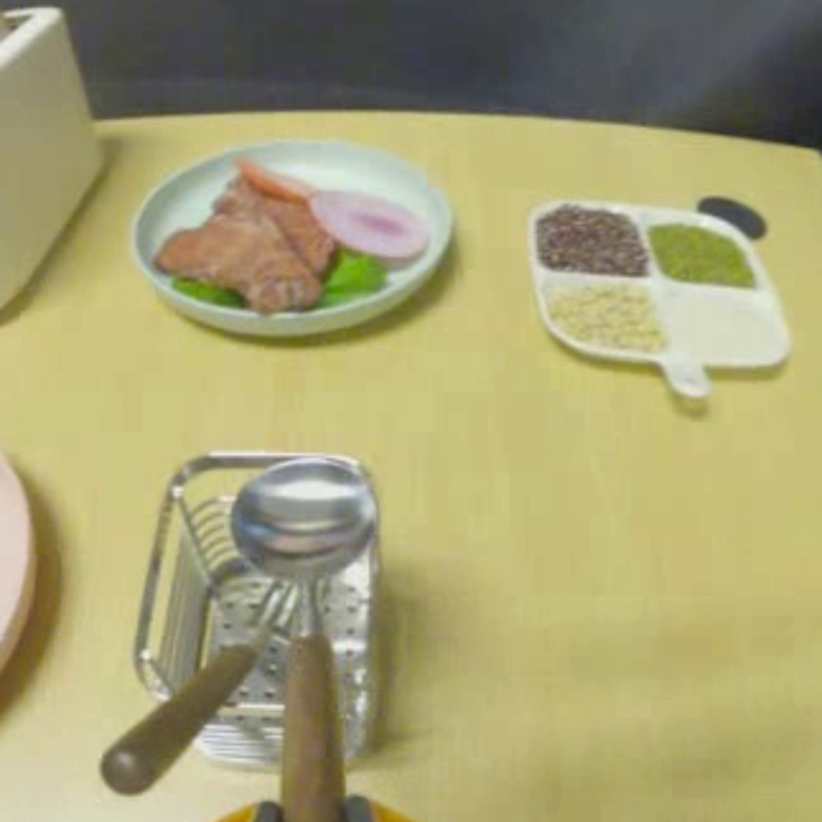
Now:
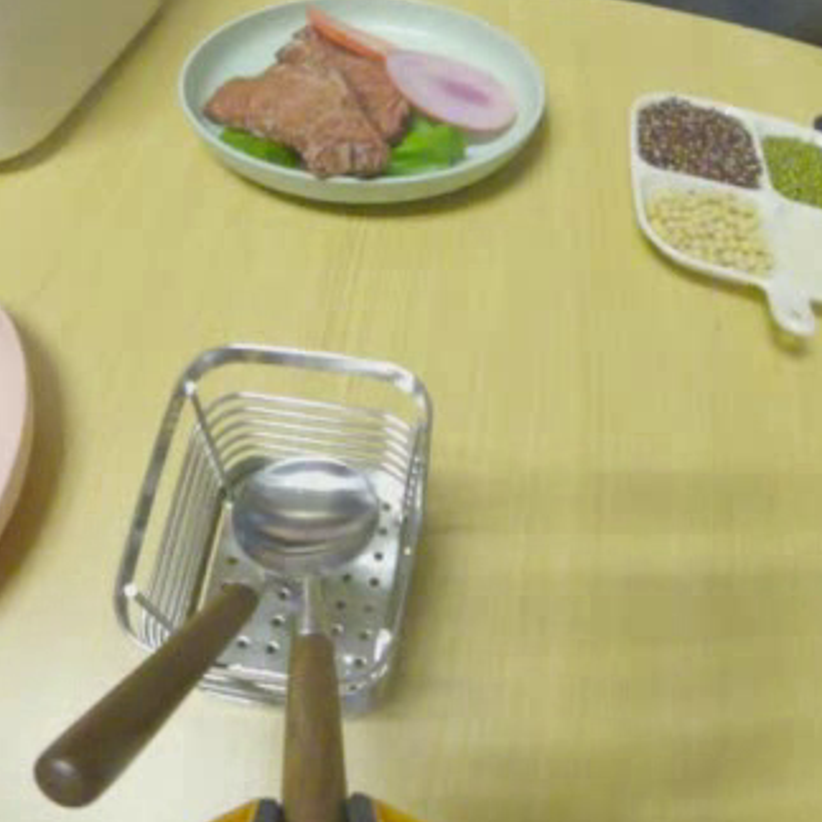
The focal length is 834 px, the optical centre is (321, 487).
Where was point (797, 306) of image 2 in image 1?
[692, 374]
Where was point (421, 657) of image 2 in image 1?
[398, 716]
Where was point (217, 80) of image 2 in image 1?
[164, 232]
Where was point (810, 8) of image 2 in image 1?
[682, 94]
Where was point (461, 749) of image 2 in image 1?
[445, 790]
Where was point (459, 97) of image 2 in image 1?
[376, 230]
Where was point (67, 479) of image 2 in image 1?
[68, 603]
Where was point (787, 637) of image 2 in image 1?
[728, 666]
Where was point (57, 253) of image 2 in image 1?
[37, 400]
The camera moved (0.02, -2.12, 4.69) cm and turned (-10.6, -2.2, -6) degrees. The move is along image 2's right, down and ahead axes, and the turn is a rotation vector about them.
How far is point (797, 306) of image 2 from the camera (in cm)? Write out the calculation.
Same point in image 1: (692, 374)
Lens distortion: too large to triangulate
Depth by eye ≈ 35.3 cm
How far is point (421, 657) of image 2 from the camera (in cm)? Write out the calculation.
Same point in image 1: (398, 716)
Lens distortion: too large to triangulate
Depth by eye ≈ 30.6 cm
